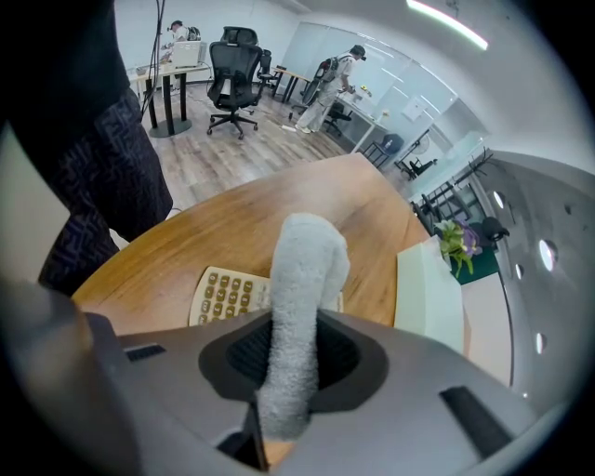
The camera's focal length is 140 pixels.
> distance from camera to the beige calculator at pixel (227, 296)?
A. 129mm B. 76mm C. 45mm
A
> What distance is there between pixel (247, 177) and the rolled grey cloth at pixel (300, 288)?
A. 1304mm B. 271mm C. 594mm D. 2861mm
A
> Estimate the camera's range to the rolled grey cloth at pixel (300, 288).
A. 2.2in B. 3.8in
B
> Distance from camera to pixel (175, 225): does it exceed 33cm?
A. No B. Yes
A
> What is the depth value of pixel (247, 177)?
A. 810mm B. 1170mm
B
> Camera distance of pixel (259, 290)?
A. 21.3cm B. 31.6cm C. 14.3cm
C
